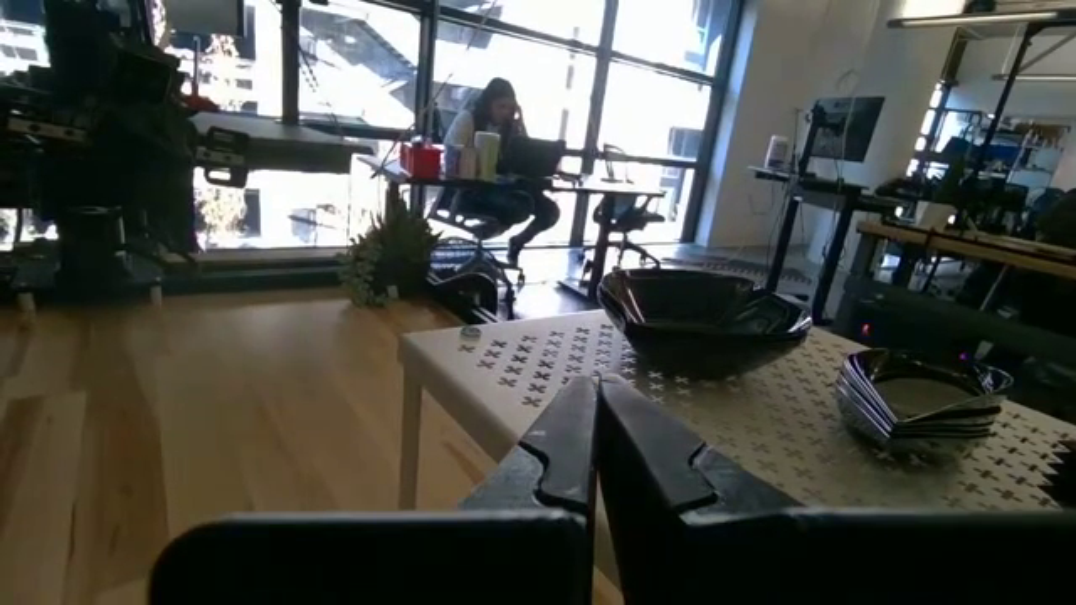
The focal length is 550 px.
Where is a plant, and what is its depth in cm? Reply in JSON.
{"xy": [387, 257], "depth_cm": 69.3}
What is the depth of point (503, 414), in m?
0.186
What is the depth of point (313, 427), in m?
0.426
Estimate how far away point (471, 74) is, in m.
3.719
